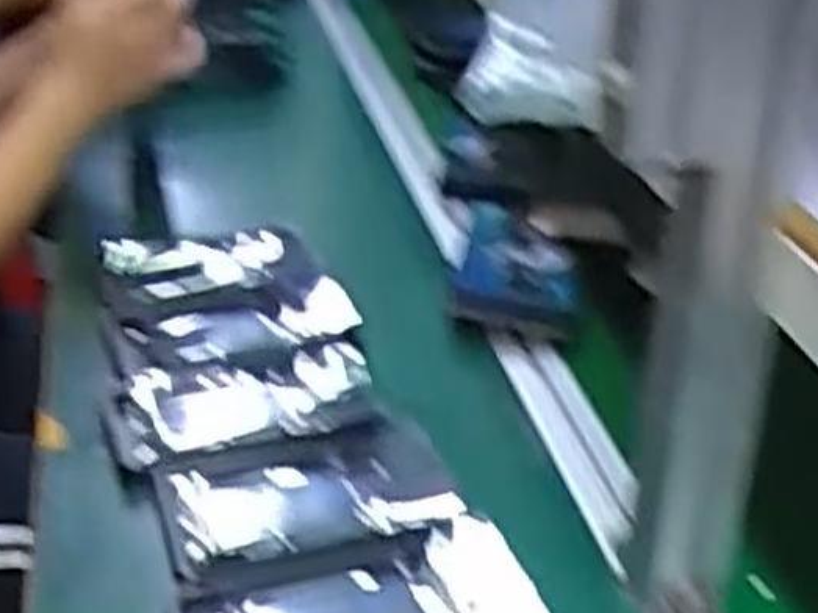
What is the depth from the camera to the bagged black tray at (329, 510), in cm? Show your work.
Edge pixels: (165, 532), (445, 464)
Real size parallel to the image plane ≈ 16.0 cm
Apparent size = √((445 − 165)² + (532 − 464)²) = 288 px
Focal length ≈ 1230 px
Distance = focal length × real size / apparent size = 1230 × 16.0 / 288 = 68.3 cm
